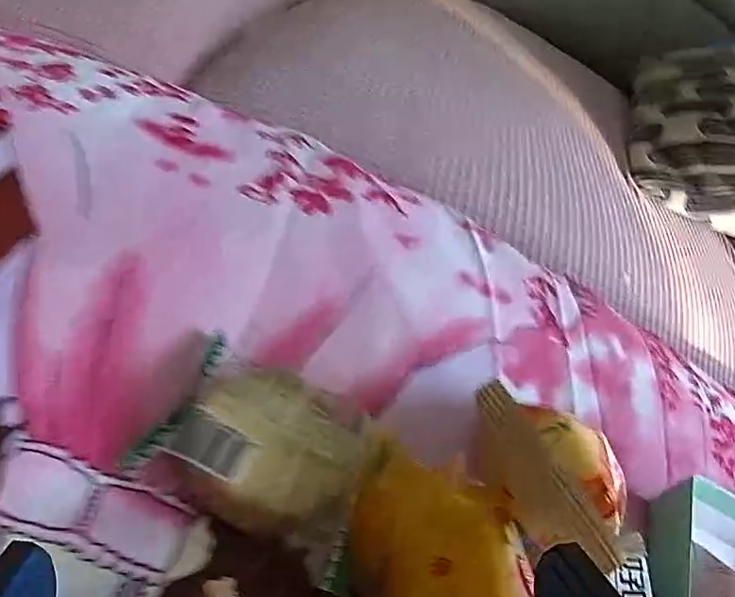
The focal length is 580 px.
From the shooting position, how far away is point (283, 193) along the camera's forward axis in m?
0.27

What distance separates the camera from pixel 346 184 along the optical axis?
29.4 centimetres

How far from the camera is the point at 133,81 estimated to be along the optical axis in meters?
0.29

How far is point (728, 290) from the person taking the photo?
44.2 cm

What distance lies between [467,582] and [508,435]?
0.04 meters

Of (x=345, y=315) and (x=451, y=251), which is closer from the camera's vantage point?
(x=345, y=315)

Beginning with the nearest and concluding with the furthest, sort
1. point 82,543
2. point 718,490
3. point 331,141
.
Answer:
point 82,543 < point 718,490 < point 331,141

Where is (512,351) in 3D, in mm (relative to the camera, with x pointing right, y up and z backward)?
(69, -24, -270)

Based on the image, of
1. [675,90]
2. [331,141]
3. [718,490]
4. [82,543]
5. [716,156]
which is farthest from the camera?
[675,90]

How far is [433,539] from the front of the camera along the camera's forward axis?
146 millimetres

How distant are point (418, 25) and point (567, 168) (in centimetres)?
22.4

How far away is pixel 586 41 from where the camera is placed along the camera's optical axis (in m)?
0.75

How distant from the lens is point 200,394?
17.0 cm

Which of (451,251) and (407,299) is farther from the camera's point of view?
(451,251)

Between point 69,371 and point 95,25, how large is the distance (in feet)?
1.00

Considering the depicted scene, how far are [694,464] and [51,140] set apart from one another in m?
0.37

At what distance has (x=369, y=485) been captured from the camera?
16.2 centimetres

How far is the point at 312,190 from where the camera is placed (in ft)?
0.92

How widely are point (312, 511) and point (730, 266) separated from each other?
478 mm

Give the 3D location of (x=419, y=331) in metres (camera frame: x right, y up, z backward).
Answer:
(0.022, -0.014, -0.249)

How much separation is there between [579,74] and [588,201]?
0.34 meters

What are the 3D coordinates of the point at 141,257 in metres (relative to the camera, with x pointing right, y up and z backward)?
(-0.084, 0.017, -0.207)

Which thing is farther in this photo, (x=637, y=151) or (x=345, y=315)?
(x=637, y=151)
